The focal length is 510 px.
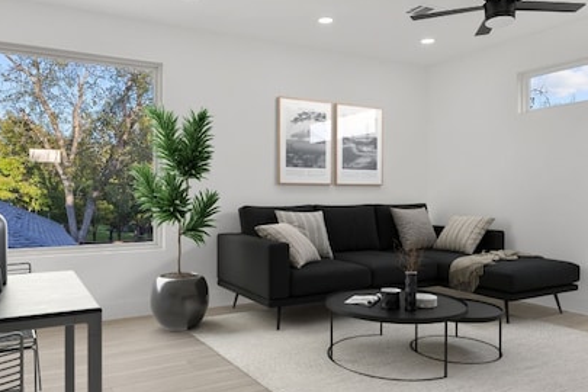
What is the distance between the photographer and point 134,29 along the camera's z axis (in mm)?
4446

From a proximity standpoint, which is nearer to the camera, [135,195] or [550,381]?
[550,381]

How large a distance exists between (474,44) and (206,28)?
271 cm

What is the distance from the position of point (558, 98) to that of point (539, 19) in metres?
0.77

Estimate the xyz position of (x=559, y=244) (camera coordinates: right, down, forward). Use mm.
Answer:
(2441, 448, 4737)

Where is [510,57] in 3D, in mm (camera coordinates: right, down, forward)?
(2180, -1398, 5198)

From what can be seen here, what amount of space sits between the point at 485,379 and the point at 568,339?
1205mm

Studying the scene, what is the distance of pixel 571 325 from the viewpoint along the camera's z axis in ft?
13.5

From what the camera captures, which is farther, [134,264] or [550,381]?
[134,264]

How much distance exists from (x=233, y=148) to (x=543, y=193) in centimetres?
299

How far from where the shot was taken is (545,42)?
486cm

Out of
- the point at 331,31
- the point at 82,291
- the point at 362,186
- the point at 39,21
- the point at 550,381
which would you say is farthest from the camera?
the point at 362,186

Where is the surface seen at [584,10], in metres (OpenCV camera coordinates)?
(2.43, -1.55, 4.33)

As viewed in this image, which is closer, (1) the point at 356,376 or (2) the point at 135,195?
(1) the point at 356,376

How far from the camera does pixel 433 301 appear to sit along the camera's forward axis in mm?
3170

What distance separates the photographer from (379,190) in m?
5.87

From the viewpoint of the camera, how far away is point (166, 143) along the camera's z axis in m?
4.02

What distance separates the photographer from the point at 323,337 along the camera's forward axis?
3765mm

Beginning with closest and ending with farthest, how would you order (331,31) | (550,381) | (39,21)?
(550,381) < (39,21) < (331,31)

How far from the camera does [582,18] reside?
451cm

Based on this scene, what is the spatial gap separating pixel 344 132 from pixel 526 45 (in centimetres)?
196

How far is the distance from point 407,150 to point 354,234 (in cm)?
148

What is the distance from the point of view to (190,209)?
13.7ft
